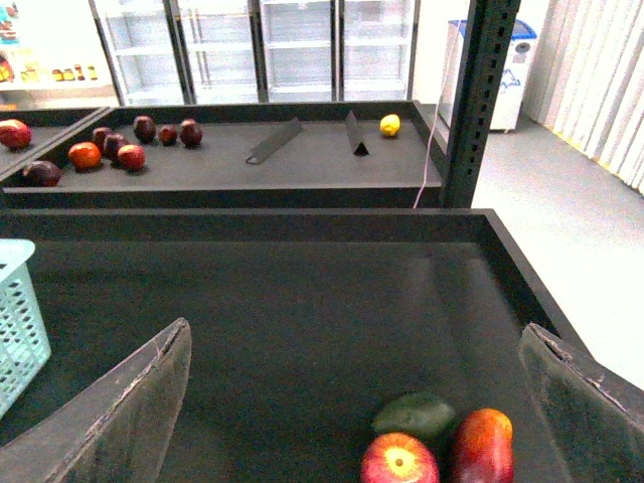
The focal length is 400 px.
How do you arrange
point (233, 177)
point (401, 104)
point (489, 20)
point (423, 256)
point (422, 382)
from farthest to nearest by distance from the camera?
1. point (401, 104)
2. point (233, 177)
3. point (423, 256)
4. point (489, 20)
5. point (422, 382)

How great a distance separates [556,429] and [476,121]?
0.73 meters

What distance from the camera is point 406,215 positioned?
0.82 m

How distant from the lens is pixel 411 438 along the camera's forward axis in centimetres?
42.9

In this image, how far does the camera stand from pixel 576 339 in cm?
53.5

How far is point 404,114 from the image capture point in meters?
1.50

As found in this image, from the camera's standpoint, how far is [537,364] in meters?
0.09

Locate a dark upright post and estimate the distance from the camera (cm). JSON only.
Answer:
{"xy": [482, 100], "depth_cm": 70.2}

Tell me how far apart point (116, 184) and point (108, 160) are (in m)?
0.21

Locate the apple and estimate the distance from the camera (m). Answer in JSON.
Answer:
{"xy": [399, 461], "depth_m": 0.405}

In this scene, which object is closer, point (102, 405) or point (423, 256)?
point (102, 405)

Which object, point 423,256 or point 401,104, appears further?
point 401,104

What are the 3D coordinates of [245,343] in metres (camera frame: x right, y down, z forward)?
(-0.120, 0.151, 0.621)

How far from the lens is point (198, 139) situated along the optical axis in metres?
1.34

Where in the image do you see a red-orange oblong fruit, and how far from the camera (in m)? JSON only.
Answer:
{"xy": [482, 447], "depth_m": 0.423}

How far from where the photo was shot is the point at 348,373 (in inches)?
22.39

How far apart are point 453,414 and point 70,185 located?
1135mm

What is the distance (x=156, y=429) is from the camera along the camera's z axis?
0.271 ft

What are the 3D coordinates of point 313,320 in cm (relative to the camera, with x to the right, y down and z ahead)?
(-1.4, 12.2, 66.2)

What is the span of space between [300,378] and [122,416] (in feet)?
1.70
